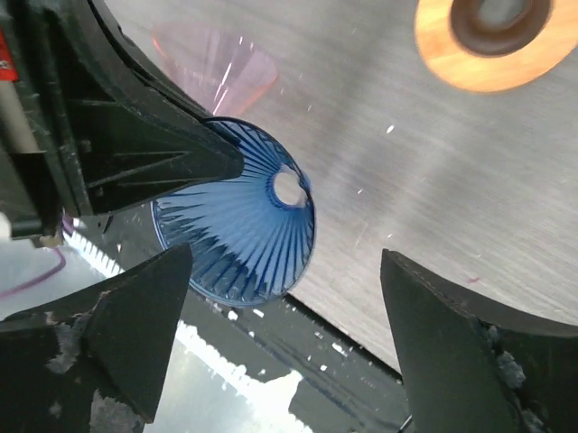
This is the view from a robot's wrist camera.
Along the camera's viewing axis, pixel 54,171 is five inches out.
The distance between the lens and pixel 22,128 is four inches.
The distance from the camera to pixel 462,79 comes out to eleven inches.
In this image, the depth of pixel 372,287 is roughly thirteen inches.
